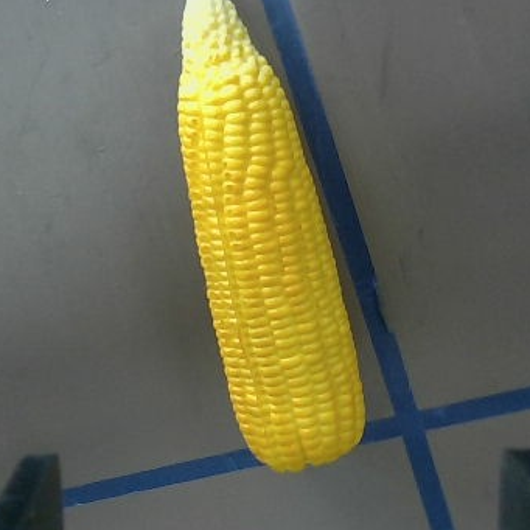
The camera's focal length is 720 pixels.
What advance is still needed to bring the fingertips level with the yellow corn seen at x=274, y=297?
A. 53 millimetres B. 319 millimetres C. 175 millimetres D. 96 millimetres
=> D
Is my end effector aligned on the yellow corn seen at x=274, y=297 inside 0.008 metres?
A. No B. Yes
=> A
